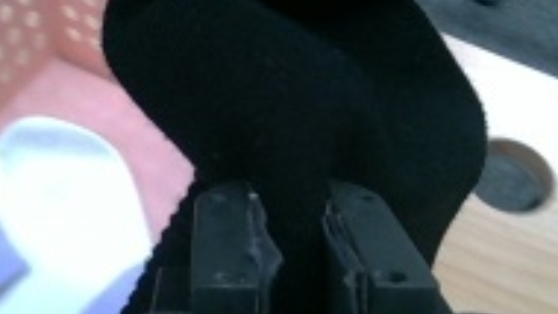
Find the black sock. Give the pixel, then the depth in centimeters. x=298, y=77, 11.1 cm
